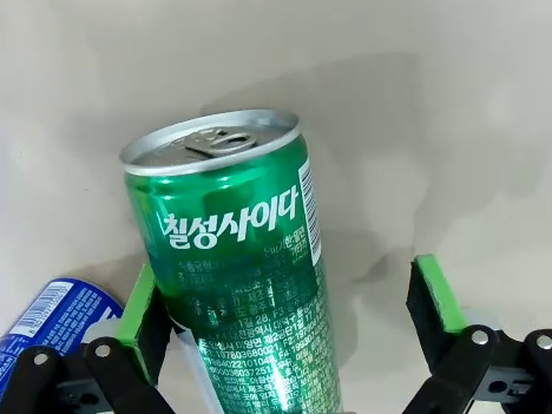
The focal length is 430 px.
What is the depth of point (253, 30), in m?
0.129
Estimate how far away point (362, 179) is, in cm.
14.1
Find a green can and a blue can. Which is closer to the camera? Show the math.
Green can: at (240, 263), depth ≈ 10.2 cm
Blue can: at (59, 320), depth ≈ 14.2 cm
Comparison: 10.2 < 14.2
Closer: green can
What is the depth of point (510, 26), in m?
0.121
